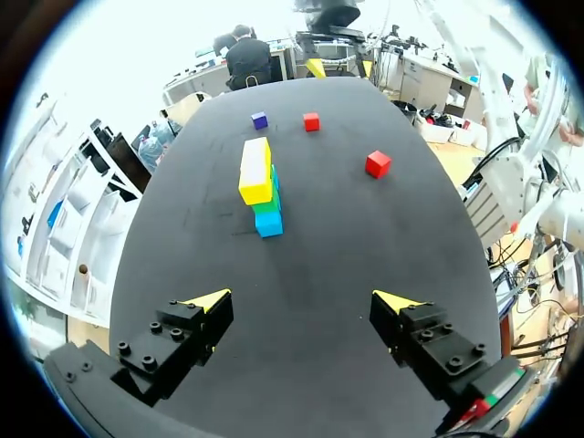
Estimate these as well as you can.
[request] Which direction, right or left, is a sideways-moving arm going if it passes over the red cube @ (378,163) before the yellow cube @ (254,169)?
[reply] left
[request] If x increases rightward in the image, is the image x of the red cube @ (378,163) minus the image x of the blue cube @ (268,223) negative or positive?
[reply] positive
